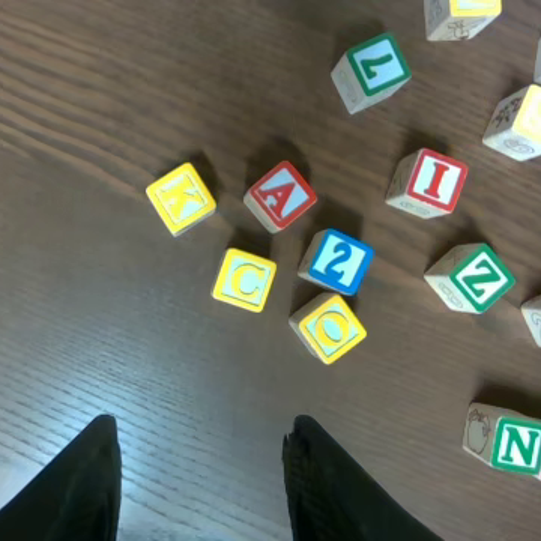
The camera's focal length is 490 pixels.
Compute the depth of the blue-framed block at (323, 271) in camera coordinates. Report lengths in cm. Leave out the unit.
28
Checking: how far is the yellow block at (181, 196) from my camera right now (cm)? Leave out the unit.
27
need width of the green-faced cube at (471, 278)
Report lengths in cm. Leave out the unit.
4
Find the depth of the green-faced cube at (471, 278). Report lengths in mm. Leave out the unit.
277
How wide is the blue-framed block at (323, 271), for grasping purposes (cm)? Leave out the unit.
3
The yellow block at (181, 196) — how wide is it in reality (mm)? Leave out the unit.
29
